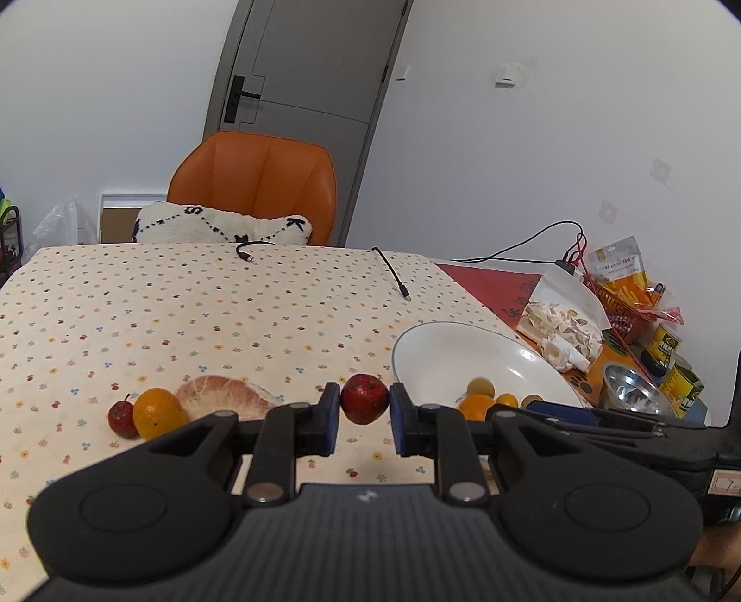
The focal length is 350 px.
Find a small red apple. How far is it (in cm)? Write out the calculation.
Position in the image: (365, 404)
Endpoints: (346, 416), (381, 380)
Apparent span = √((381 − 346)² + (416 − 380)²) = 50 px
Physical span ≈ 2.3 cm
Depth = focal length × physical span / apparent span = 350 × 2.3 / 50 = 16.1 cm
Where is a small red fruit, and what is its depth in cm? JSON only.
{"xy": [121, 418], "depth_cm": 17.8}
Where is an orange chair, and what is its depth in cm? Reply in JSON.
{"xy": [255, 185], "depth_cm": 89.3}
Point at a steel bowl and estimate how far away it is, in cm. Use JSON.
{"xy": [635, 394], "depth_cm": 36.5}
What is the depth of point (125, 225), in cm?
127.4
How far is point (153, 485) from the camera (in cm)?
5.3
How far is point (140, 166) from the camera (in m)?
1.26
